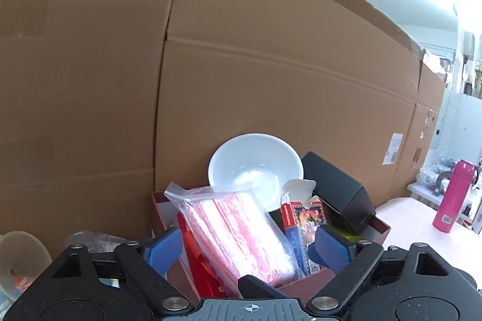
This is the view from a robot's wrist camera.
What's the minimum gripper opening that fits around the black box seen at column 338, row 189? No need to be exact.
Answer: Around 4 centimeters, I'd say.
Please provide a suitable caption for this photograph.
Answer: A robotic gripper faces a container of assorted household items set before a cardboard backdrop.
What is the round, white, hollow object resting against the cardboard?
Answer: It is a white bowl.
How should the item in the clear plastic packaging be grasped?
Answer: Gently, without tearing the plastic.
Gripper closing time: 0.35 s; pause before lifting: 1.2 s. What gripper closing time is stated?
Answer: 0.35 s
